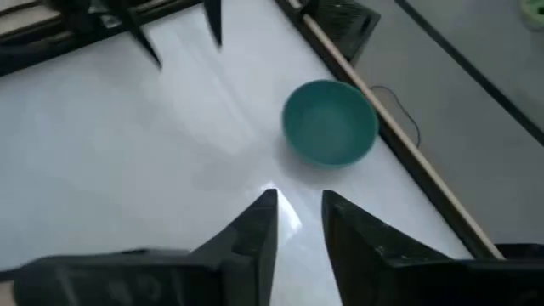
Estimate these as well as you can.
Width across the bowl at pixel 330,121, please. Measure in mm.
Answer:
approx. 158 millimetres
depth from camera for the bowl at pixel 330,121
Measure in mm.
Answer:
approx. 496 millimetres
